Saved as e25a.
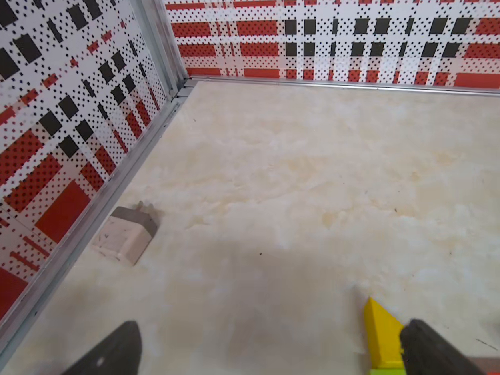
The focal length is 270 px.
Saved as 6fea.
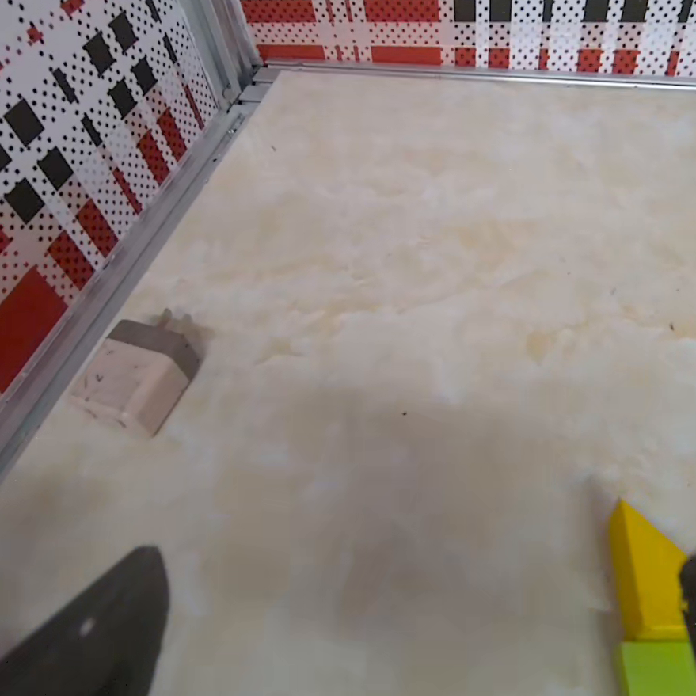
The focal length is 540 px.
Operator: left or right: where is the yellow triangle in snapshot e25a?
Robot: Right.
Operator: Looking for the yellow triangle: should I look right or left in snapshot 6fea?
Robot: Right.
